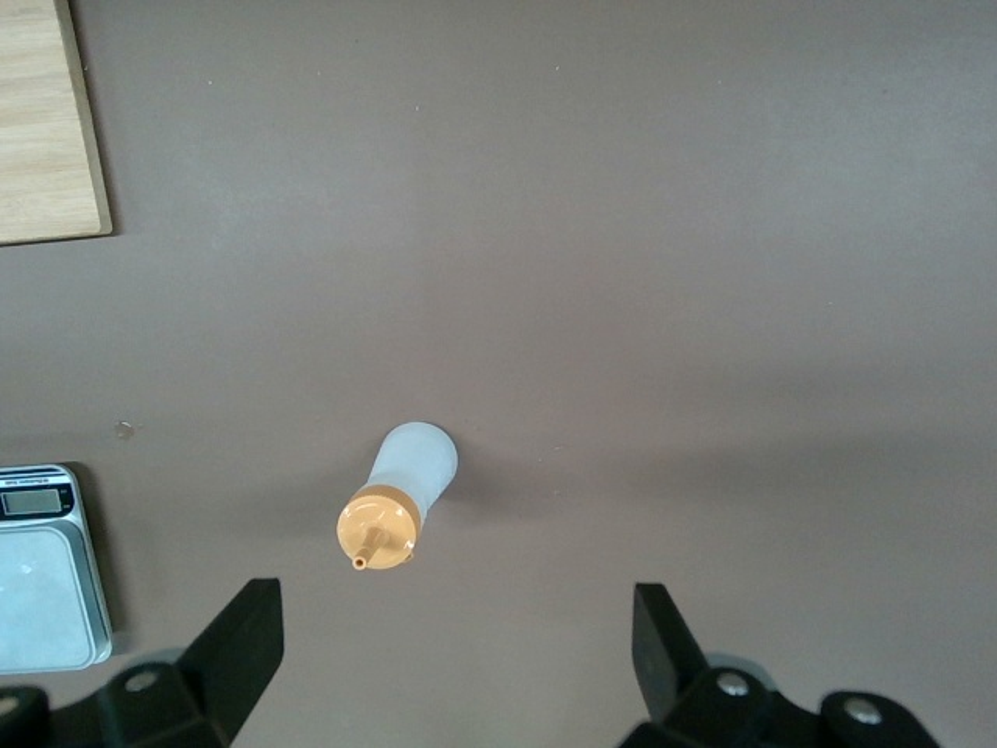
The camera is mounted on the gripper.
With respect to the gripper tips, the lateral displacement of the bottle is 65 mm to the left.
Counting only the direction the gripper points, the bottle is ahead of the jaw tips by 224 mm.
